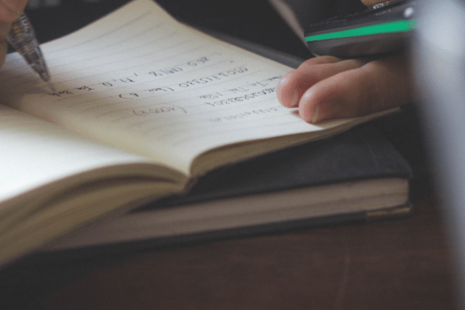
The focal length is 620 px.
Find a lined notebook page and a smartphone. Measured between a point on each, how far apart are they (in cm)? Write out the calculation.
Lined notebook page: pixel (155, 86), depth: about 31.3 cm
Smartphone: pixel (365, 30), depth: about 27.8 cm
Gap in the image plane: about 10.1 cm
Depth gap = 31.3 - 27.8 = 3.5 cm
Straight-line distance = sqrt(gap in the image plane^2 + depth gap^2) = sqrt(10.1^2 + 3.5^2) = 10.7 cm
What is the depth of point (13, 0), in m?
0.279
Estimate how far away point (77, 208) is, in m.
0.216
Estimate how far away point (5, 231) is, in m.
0.203
